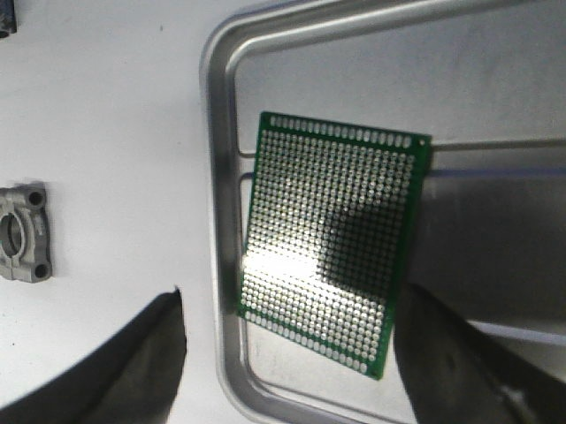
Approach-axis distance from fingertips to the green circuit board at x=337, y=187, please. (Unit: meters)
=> around 0.038 meters
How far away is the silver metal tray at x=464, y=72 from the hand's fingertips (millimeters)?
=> around 82 millimeters
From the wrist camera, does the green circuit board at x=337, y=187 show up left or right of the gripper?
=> right
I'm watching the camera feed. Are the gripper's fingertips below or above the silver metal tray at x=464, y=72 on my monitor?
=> below
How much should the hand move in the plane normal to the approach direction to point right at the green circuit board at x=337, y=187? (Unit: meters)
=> right 0.015 meters, up 0.025 meters
